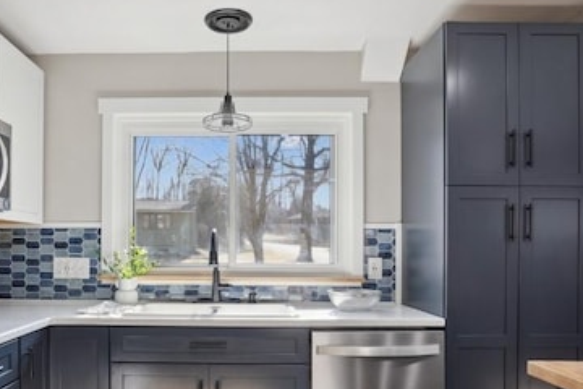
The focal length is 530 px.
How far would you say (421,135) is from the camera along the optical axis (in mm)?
2867

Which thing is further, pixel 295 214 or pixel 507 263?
pixel 295 214

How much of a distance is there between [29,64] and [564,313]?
295 cm

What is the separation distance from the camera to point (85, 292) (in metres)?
2.97

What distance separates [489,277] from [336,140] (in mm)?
1209

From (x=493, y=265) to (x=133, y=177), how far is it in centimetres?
203

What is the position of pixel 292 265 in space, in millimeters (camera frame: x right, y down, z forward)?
(-1, 423, 3159)

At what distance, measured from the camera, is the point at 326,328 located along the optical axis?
2394mm

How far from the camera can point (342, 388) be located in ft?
7.73

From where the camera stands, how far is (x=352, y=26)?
2.88 m

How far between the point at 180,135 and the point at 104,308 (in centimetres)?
114

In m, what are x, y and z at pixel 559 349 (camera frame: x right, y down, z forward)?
(1.23, 0.72, 2.54)

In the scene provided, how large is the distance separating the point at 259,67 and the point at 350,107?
57 cm

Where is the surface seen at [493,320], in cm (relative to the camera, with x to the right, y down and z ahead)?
(92, 58, 252)

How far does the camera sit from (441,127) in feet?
8.60

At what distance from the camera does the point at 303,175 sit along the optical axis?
326 cm

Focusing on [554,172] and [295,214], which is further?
[295,214]

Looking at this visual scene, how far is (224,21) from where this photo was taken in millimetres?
2700

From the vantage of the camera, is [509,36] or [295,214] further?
[295,214]

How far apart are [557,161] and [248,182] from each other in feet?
5.24

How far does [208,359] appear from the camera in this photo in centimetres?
235
